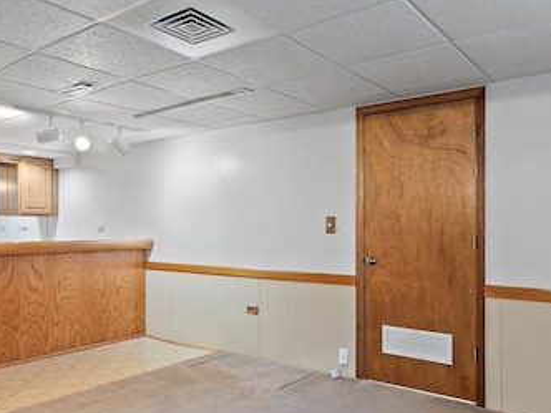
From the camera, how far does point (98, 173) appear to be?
6.25 m

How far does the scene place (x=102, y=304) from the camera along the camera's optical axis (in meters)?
5.15

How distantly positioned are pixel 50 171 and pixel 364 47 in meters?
5.11

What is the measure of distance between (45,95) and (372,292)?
2859 millimetres

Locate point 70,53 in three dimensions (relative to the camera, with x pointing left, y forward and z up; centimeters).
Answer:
(116, 291, 86)

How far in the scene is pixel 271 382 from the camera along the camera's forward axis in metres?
3.97

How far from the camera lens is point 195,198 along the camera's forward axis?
17.3 ft

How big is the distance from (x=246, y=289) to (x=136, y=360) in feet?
3.81

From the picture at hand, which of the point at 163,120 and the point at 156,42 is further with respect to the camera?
the point at 163,120

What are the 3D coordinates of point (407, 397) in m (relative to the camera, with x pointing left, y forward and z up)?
(-0.92, 3.66, -1.34)

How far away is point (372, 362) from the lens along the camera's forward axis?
4.02 m

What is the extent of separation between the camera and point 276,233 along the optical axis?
4624 millimetres

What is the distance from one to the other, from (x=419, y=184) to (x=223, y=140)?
2.04 m

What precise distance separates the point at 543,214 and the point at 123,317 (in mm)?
4010

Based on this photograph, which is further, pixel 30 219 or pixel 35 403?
pixel 30 219

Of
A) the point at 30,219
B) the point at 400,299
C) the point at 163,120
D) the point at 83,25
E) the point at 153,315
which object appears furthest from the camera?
the point at 30,219

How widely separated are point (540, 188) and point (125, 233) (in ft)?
14.0

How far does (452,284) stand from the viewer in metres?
3.67

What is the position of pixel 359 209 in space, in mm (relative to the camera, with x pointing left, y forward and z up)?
(-651, 4105, -29)

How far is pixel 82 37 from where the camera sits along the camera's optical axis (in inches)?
105

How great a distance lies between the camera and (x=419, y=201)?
3820 mm

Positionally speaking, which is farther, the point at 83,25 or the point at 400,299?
the point at 400,299

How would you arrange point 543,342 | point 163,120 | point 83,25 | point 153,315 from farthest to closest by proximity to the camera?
1. point 153,315
2. point 163,120
3. point 543,342
4. point 83,25
